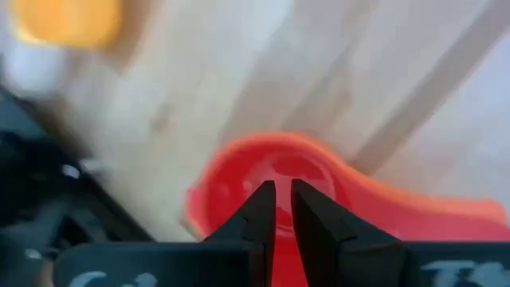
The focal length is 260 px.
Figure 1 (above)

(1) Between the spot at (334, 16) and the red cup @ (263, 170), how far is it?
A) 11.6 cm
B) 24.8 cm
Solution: A)
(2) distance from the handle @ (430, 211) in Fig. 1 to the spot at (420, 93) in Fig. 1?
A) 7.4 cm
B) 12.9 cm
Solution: A)
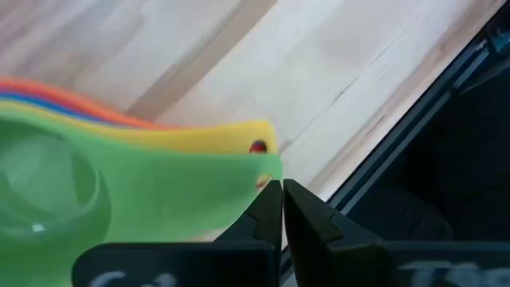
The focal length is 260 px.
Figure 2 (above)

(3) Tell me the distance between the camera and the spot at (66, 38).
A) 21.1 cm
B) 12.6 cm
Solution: B)
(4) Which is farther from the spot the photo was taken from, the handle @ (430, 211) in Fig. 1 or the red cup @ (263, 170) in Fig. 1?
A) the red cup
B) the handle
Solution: A)
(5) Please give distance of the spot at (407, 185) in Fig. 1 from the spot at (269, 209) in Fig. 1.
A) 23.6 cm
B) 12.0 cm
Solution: B)
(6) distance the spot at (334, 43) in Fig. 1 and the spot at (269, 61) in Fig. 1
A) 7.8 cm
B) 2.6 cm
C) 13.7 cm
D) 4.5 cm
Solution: D)
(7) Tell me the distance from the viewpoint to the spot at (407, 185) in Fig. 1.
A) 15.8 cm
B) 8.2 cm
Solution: A)
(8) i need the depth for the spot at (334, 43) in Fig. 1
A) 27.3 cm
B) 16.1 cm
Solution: B)
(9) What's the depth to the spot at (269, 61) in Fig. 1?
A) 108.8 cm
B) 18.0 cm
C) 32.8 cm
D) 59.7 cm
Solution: B)
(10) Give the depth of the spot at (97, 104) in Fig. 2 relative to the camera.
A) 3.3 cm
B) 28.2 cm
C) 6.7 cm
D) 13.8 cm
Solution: D)
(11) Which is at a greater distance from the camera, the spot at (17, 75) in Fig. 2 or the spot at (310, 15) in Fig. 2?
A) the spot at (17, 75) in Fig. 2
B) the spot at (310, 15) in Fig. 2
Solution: B)
